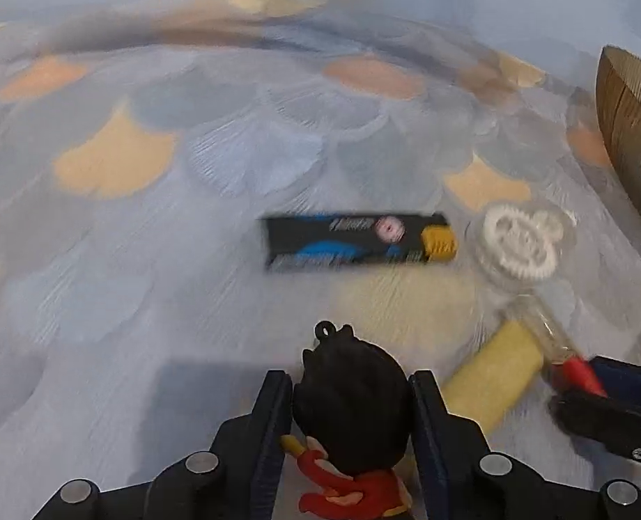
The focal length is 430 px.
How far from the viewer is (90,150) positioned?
0.540 feet

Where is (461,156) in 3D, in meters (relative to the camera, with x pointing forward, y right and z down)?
(0.221, 0.077, -0.057)

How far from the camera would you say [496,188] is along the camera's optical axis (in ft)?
0.71

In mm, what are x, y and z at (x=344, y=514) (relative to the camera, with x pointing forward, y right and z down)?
(91, 5, 62)

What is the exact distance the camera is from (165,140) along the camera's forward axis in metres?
0.17

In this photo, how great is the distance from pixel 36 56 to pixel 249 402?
22.5 centimetres

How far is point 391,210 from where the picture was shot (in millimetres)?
184

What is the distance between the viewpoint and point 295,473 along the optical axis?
0.377 feet

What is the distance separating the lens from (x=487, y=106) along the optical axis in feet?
0.84

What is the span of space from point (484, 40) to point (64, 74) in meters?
0.33

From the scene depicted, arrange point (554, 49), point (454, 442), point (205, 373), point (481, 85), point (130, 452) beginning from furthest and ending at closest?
point (554, 49)
point (481, 85)
point (205, 373)
point (130, 452)
point (454, 442)

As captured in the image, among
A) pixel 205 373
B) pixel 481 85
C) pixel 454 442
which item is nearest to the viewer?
pixel 454 442

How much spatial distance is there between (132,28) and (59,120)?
0.07m

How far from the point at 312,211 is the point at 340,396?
0.287 ft

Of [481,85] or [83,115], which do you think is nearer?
[83,115]

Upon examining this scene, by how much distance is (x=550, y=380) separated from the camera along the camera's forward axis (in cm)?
15.1

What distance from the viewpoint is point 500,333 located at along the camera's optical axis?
5.82 inches

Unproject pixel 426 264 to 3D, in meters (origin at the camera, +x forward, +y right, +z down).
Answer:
(0.173, 0.044, 0.002)

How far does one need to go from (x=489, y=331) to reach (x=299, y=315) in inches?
3.01

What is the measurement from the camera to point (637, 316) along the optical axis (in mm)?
185

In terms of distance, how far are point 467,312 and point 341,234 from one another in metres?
0.06

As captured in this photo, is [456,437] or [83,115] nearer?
[456,437]

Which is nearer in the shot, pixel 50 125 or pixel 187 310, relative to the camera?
pixel 187 310
